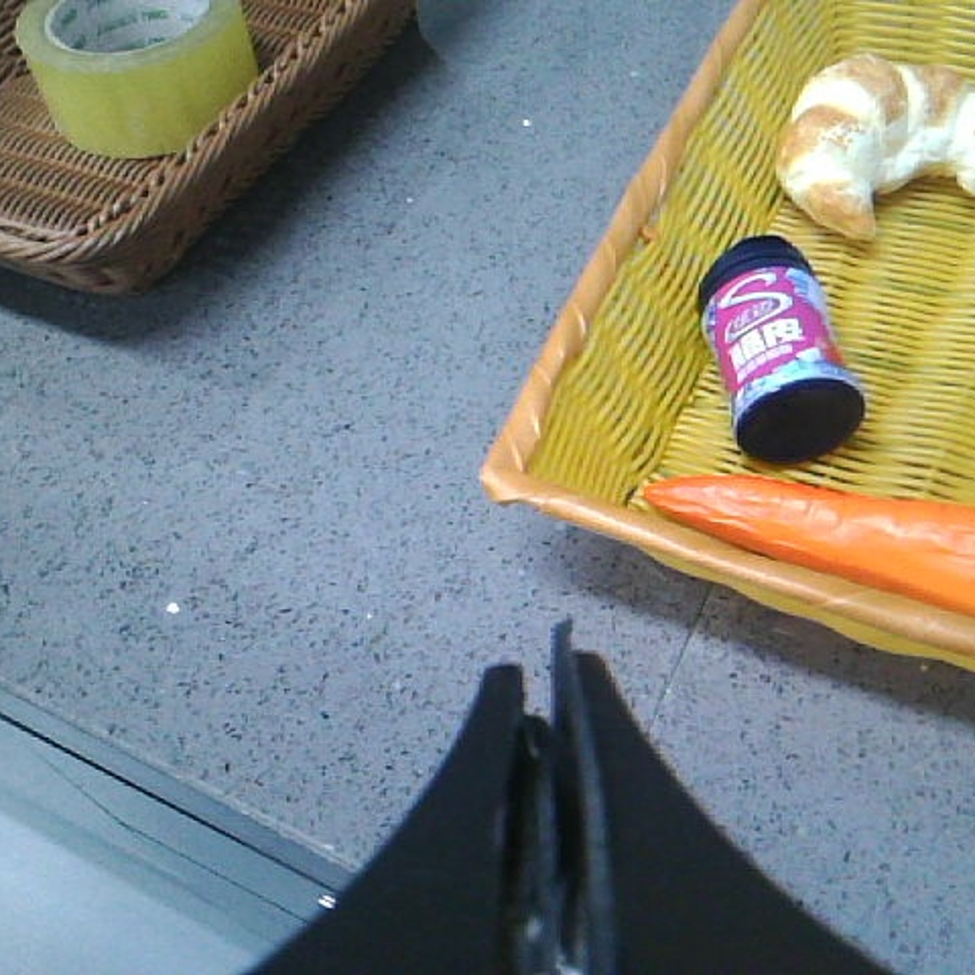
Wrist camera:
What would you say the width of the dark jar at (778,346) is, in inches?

I'd put it at 1.6 inches.

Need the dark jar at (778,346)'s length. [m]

Around 0.090 meters, longest side.

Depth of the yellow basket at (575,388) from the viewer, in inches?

Around 13.9 inches.

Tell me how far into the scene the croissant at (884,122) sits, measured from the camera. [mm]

About 438 millimeters from the camera.

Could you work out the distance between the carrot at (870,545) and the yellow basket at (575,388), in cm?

roughly 11.1 centimeters

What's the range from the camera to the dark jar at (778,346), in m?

That's 0.358 meters.

